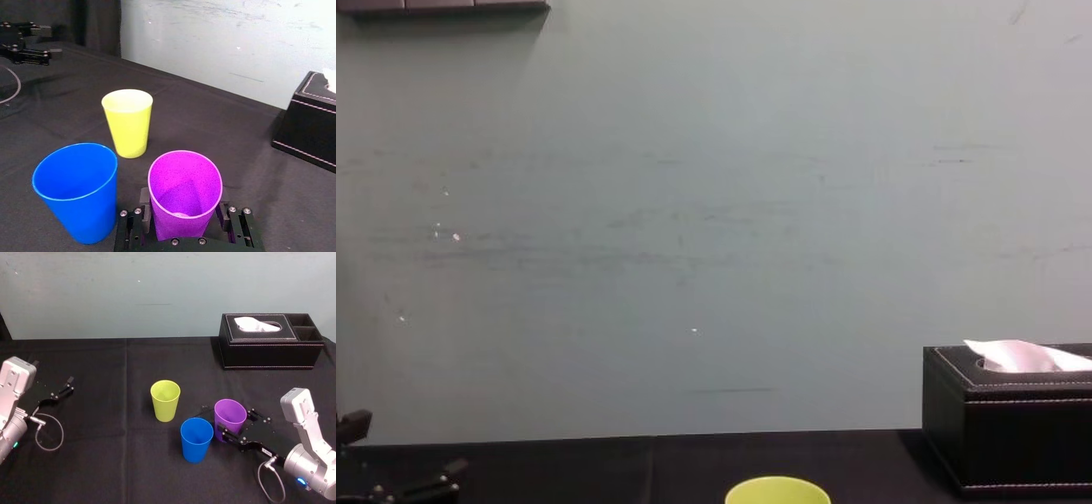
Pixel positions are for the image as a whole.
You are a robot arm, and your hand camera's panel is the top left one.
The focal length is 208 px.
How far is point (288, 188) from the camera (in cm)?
26.4
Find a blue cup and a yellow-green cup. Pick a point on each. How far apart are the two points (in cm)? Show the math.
Blue cup: at (78, 191), depth ≈ 21.2 cm
Yellow-green cup: at (127, 122), depth ≈ 25.0 cm
Offset across the image ≈ 8.4 cm
Depth offset = 25.0 − 21.2 = 3.8 cm
Total distance = √(offset across the image² + depth offset²) = √(8.4² + 3.8²) = 9.2 cm
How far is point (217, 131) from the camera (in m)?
0.360
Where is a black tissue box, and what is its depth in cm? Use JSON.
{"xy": [313, 121], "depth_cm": 27.6}
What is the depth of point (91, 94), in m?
0.449
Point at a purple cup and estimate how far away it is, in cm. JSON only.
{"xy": [184, 194], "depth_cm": 19.7}
